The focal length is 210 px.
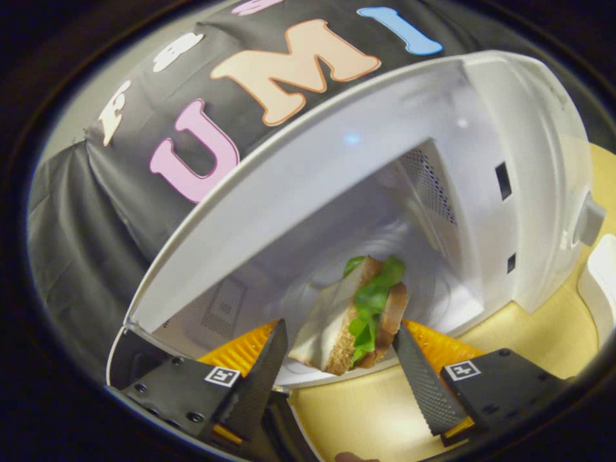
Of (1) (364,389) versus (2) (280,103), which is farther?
(2) (280,103)

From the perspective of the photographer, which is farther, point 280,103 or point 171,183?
point 171,183

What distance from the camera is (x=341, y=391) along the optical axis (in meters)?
0.20

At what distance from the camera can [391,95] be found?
6.0 cm

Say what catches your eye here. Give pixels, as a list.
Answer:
- white microwave (502, 115)
- open door (119, 357)
- round knob (590, 221)
- round glass plate (438, 301)
- wooden table (534, 334)

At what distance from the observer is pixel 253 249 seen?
9.9 cm

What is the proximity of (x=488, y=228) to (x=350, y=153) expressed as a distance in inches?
3.90

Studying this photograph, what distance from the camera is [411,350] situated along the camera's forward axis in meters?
0.09

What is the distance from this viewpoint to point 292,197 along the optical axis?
87 millimetres

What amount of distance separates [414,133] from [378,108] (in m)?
0.02

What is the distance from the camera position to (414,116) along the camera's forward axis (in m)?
0.07

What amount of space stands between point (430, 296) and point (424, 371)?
0.16 m

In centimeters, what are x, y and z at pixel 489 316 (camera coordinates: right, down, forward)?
(20.1, 11.2, 15.2)

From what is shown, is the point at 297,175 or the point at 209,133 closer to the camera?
the point at 297,175

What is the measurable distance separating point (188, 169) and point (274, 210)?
0.62 metres

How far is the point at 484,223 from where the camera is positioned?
9.1 cm

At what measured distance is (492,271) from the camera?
4.43 inches

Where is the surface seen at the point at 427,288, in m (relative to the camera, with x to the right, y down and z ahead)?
(0.141, 0.079, 0.214)
